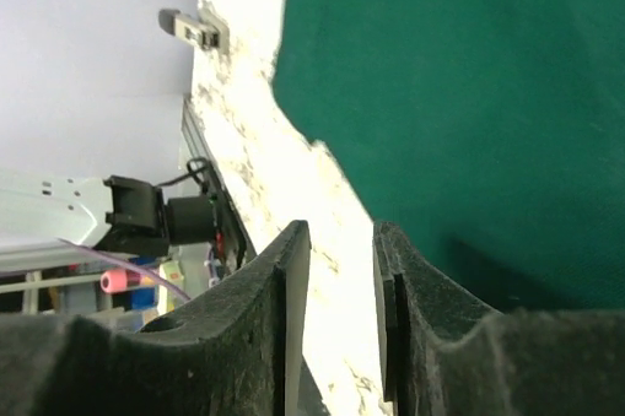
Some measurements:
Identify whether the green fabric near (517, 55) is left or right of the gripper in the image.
right
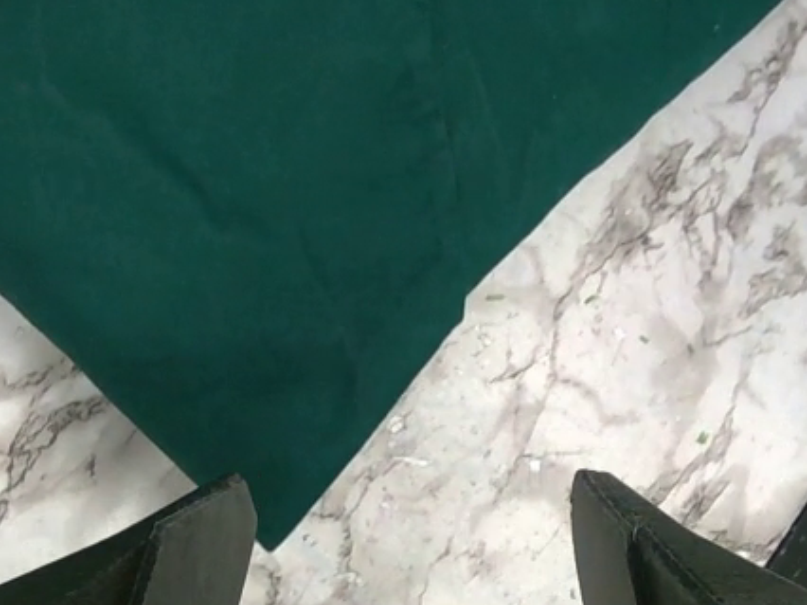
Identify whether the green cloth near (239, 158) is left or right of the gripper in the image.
left
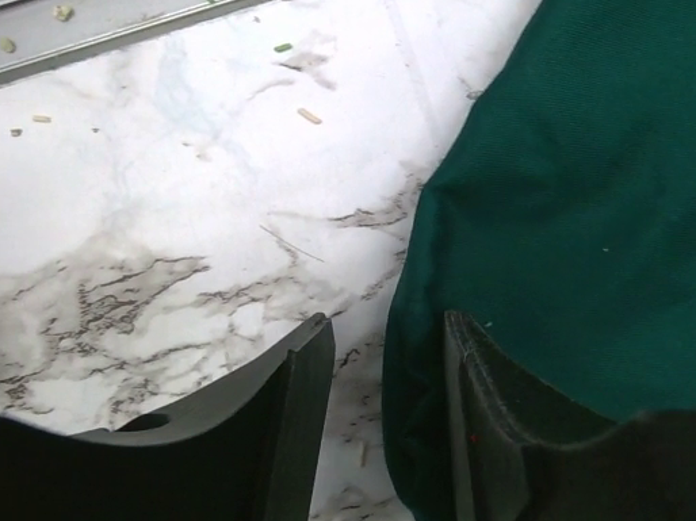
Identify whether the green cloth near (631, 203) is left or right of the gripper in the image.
right
